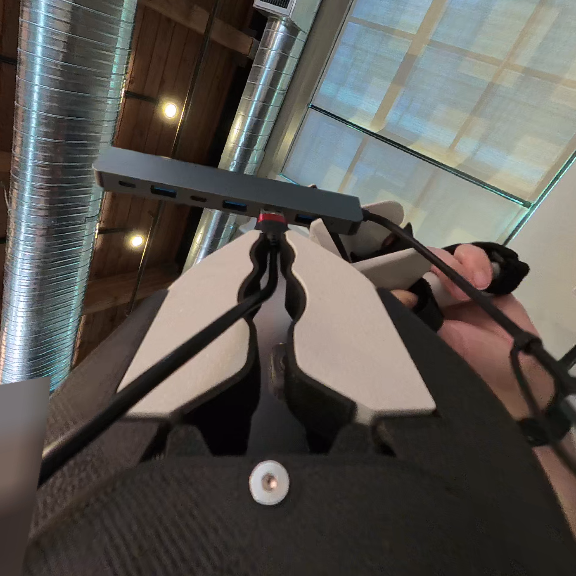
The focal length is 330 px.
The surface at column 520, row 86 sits 2.2 m from the camera.
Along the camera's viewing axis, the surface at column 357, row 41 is 2.6 m out.
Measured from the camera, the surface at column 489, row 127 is 2.3 m away.
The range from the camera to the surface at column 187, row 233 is 3.7 m.
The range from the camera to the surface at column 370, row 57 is 2.6 m.
